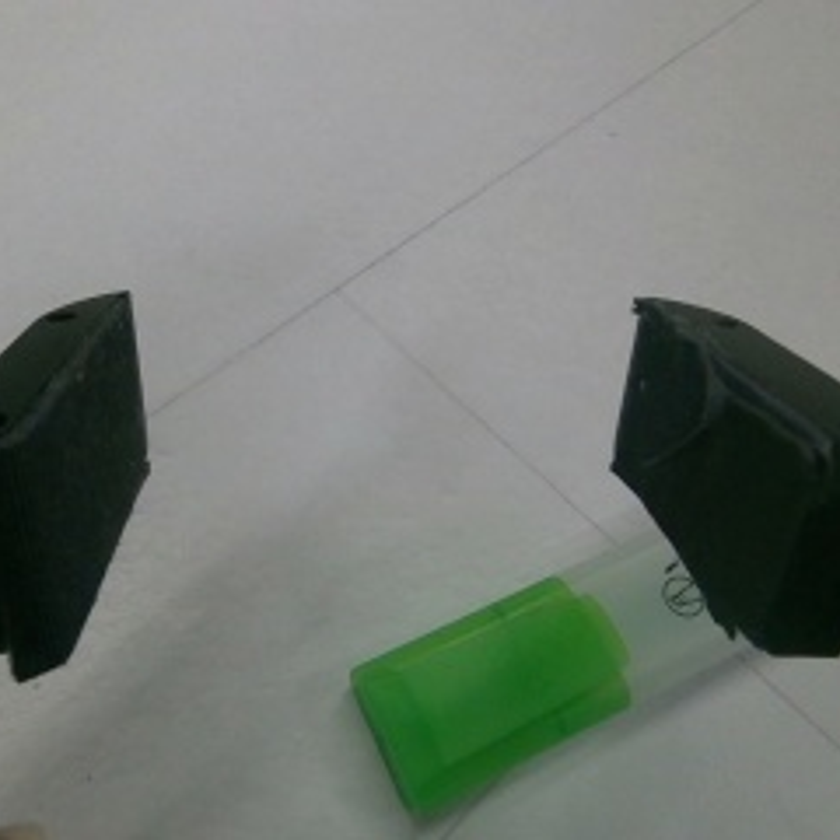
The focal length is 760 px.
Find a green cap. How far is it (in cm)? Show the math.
Location: (505, 680)
Opposite edges: (378, 748), (613, 631)
Span in the image = sqrt((613 - 378)^2 + (748 - 631)^2) = 263 px
Actual span: about 4.4 cm
Distance from the camera = focal length * actual span / span in the image = 760 * 4.4 / 263 = 12.7 cm
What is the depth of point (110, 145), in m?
0.195
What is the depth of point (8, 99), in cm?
20.2
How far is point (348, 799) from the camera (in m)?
0.124
